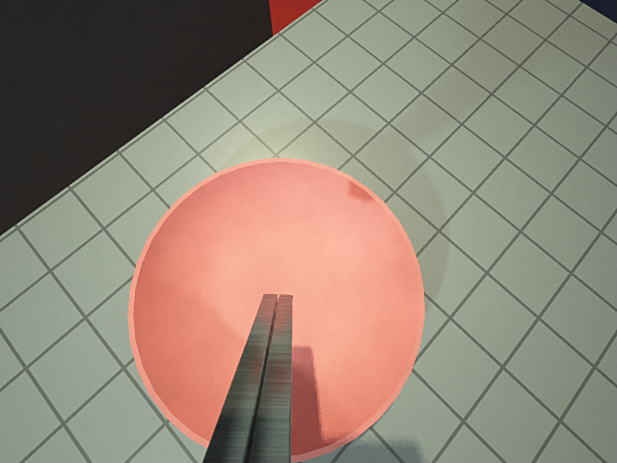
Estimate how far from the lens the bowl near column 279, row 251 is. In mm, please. Somewhere near 185mm.
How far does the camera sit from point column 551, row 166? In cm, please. 21.1cm, roughly.
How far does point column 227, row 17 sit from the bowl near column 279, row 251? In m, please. 0.611m
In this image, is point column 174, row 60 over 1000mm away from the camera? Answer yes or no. no
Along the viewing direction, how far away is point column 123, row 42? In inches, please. About 17.7in from the camera.
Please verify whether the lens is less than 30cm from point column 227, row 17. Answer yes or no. no
